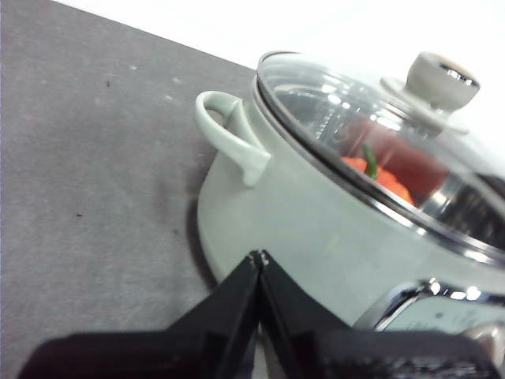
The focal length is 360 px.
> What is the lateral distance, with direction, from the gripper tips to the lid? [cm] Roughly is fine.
right by 15 centimeters
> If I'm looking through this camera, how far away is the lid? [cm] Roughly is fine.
32 centimeters
